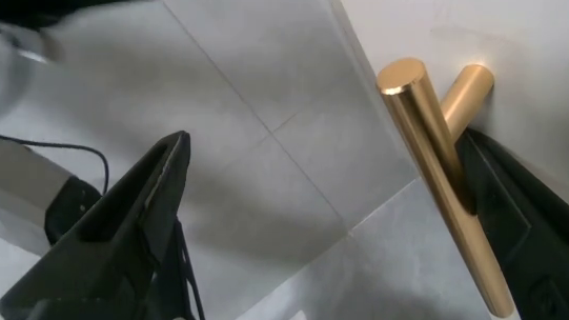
Of the surface at (387, 239) and the surface at (288, 108), the camera is farther from the surface at (387, 239).
Of the surface at (398, 183) and the surface at (197, 183), the camera is farther from the surface at (398, 183).
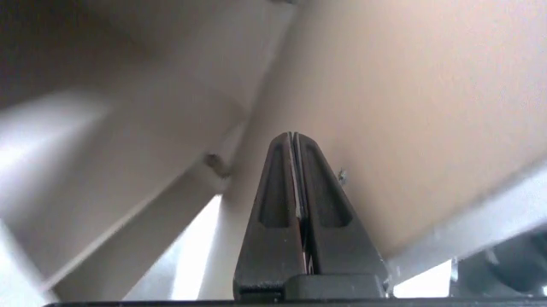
Of the surface at (187, 60) and the surface at (177, 279), the camera is farther from the surface at (177, 279).
Of the surface at (157, 248) and the surface at (111, 102), the camera is farther from the surface at (157, 248).
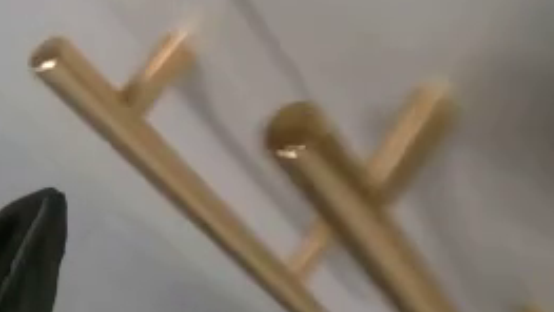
Of the surface at (194, 302) and the surface at (78, 273), the camera is farther from the surface at (194, 302).
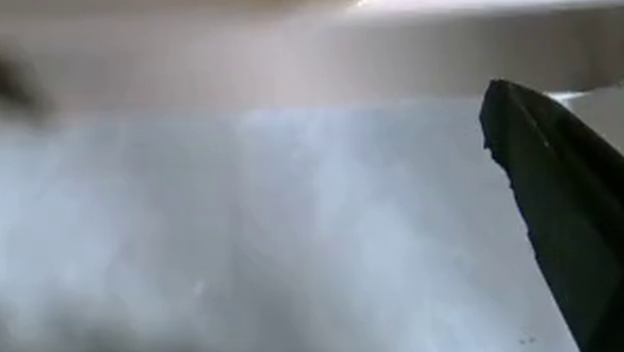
Of the surface at (403, 210) and the surface at (415, 61), the camera is farther from the surface at (403, 210).
